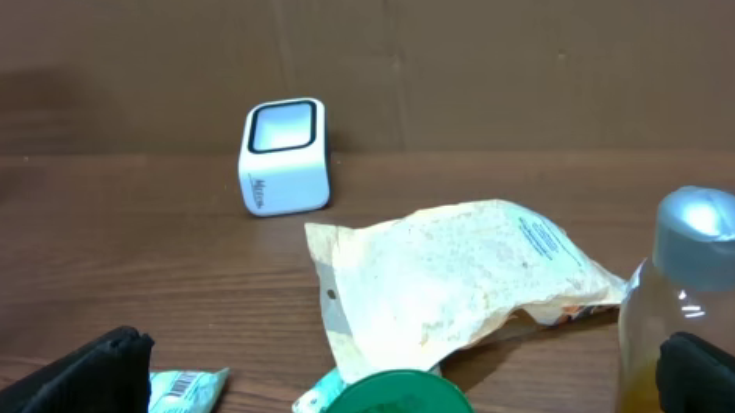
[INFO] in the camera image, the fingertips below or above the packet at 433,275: Below.
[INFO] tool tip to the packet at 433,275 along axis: 21cm.
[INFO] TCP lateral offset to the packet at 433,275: Right 1cm.
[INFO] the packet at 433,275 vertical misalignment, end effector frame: Down 13cm.
